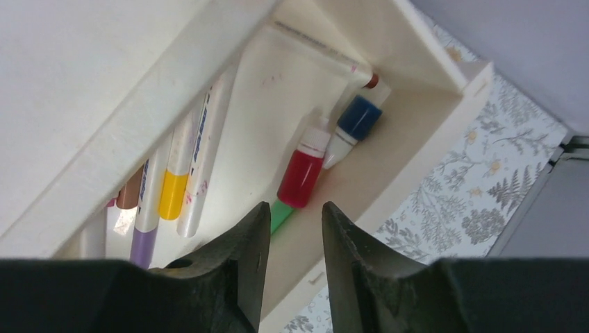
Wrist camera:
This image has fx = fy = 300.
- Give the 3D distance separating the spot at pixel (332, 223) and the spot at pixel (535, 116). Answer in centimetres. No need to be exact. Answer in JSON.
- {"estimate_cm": 44}
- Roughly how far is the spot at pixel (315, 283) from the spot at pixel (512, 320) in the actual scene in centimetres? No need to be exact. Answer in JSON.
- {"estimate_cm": 16}
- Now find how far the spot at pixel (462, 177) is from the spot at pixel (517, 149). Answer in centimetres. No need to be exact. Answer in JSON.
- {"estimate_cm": 9}
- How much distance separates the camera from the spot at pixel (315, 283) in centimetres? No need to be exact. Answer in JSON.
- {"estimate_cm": 18}
